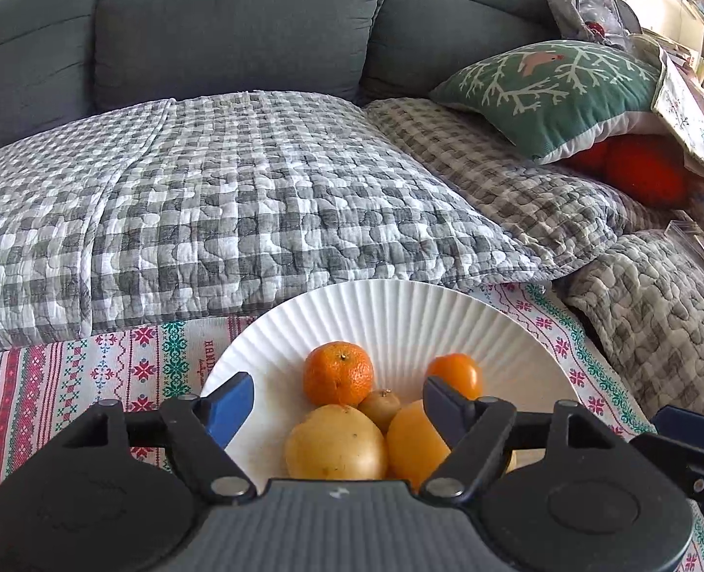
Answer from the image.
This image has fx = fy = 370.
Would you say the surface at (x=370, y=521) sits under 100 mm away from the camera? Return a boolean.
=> true
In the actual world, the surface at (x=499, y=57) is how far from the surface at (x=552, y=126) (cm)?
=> around 20.9 cm
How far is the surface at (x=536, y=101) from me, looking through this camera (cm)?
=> around 36.2 cm
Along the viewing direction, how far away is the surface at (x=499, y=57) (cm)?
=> around 46.1 cm
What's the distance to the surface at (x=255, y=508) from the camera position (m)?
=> around 0.054 m
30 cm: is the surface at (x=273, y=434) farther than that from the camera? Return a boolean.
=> false
